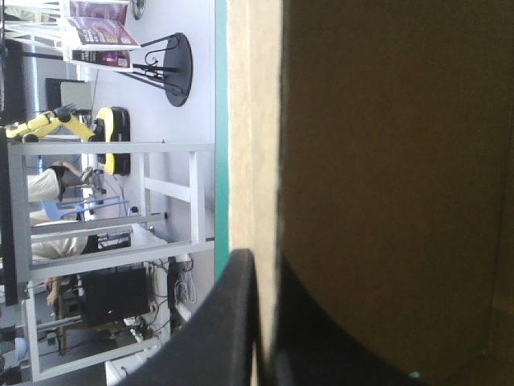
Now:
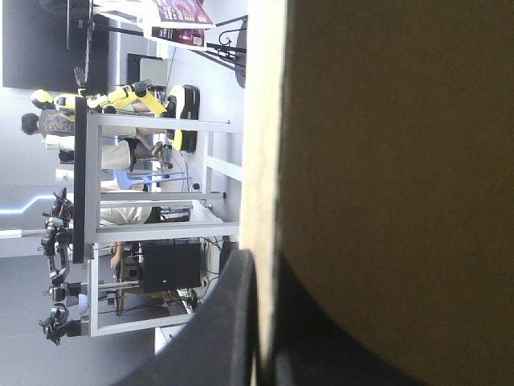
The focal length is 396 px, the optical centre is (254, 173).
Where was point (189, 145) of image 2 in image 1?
[123, 168]
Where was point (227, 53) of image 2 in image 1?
[155, 73]
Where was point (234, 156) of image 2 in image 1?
[172, 175]
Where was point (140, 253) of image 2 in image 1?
[79, 286]
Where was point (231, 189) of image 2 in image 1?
[173, 208]
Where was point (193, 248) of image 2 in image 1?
[138, 273]
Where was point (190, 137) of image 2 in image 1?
[123, 159]
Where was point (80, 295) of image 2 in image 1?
[16, 339]
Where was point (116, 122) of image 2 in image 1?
[39, 151]
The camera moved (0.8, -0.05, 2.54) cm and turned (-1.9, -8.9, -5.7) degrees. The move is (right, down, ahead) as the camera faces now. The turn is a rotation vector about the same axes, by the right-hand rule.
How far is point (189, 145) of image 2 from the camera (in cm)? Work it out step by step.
Same point in image 1: (123, 168)
Lens distortion: small
Corrected for the turn = (123, 168) rotated by (1.9, 8.9, 5.7) degrees = (190, 146)
Disparity in x = 190 - 189 = 1 px, too small to triangulate
Depth by eye: about 384.2 cm
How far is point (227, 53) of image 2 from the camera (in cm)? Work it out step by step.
Same point in image 1: (155, 73)
Lens distortion: small
Corrected for the turn = (155, 73) rotated by (1.9, 8.9, 5.7) degrees = (229, 55)
Disparity in x = 229 - 227 = 2 px, too small to triangulate
Depth by eye: about 270.7 cm
